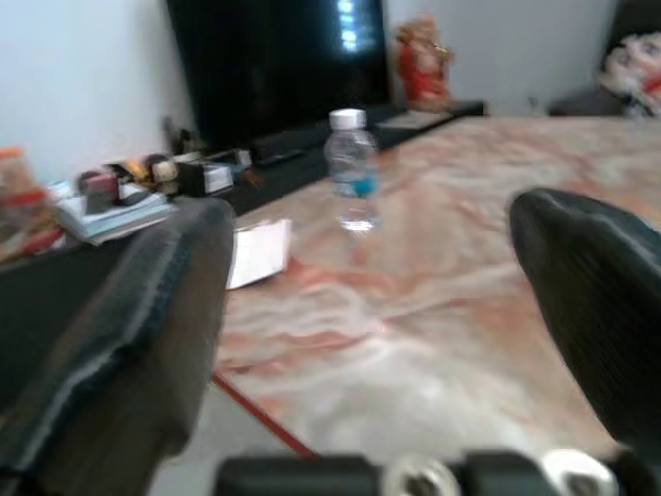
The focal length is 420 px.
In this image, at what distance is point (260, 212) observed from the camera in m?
0.63

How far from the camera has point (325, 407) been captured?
0.28 m

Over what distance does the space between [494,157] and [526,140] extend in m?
0.12

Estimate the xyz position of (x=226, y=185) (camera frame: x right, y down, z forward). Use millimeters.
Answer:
(-333, -198, 1345)

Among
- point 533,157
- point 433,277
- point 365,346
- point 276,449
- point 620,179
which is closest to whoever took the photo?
point 276,449

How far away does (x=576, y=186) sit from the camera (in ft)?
1.79

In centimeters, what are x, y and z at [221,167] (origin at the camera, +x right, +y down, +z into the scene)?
(-34.5, -25.2, 133.0)

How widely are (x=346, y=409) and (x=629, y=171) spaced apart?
530 millimetres

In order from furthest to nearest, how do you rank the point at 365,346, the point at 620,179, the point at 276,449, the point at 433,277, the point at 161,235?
the point at 620,179, the point at 433,277, the point at 365,346, the point at 276,449, the point at 161,235

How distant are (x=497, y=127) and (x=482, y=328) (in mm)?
695

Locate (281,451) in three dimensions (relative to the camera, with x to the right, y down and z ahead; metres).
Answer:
(-0.030, 0.124, 0.261)

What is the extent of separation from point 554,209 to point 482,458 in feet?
0.16

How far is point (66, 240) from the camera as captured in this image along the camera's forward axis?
112.1cm

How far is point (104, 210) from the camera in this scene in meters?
1.12

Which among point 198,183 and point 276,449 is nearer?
point 276,449

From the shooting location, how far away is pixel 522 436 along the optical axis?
0.792 feet

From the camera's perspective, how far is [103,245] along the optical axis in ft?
3.60

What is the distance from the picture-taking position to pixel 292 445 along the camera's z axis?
264 millimetres

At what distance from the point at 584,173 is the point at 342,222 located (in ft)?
1.15

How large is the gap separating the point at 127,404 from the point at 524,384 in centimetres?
27.1

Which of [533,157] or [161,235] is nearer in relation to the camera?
[161,235]

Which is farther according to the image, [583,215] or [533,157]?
[533,157]

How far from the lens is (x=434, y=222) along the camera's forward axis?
1.681ft
